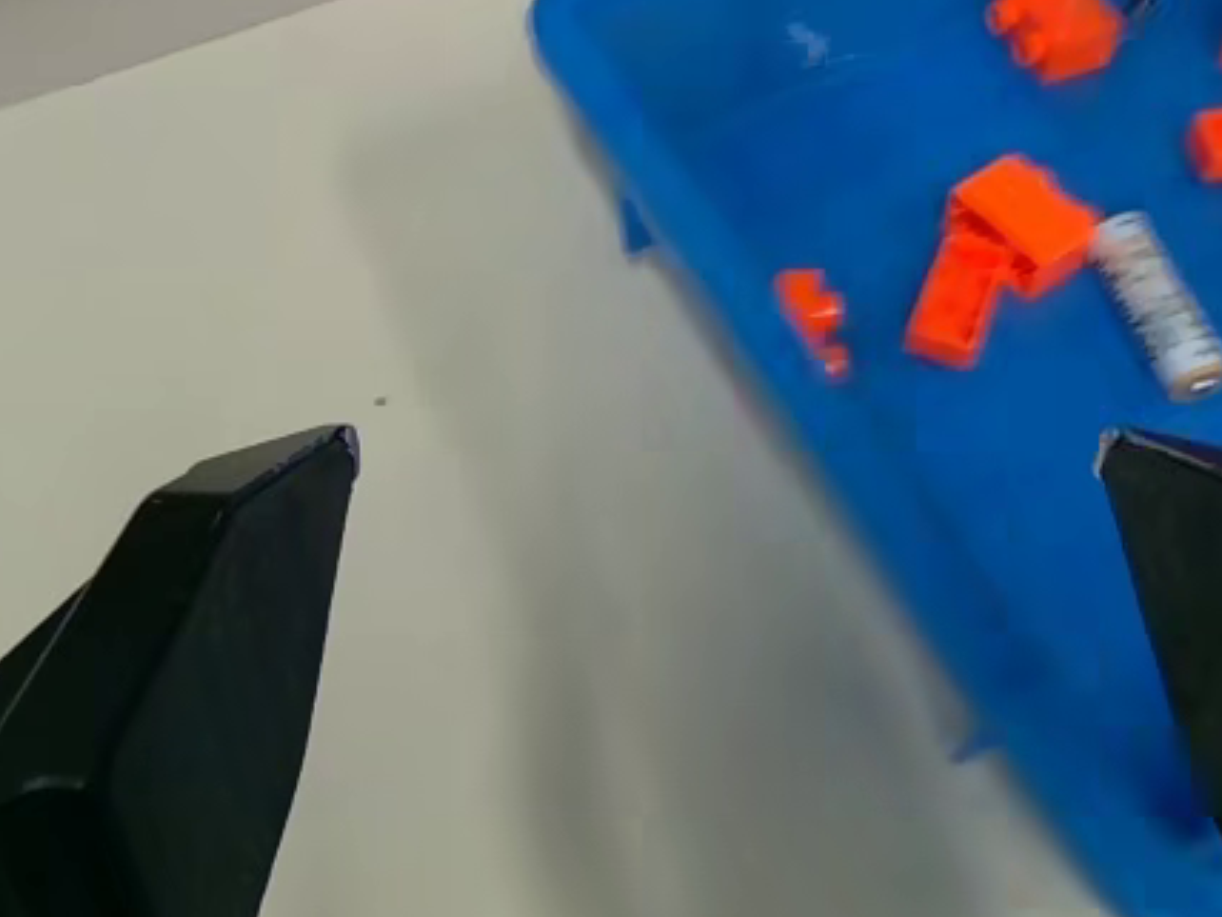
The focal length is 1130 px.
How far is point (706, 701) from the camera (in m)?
0.229
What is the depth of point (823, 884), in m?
0.208
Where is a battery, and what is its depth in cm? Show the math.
Pixel: (1192, 361)
Endpoints: (1105, 220), (1211, 393)
Apparent size = √((1211 - 1105)² + (393 - 220)²) = 203 px
Actual size ≈ 4.6 cm
Distance from the camera = focal length × actual size / apparent size = 1130 × 4.6 / 203 = 25.6 cm
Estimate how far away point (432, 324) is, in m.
0.284
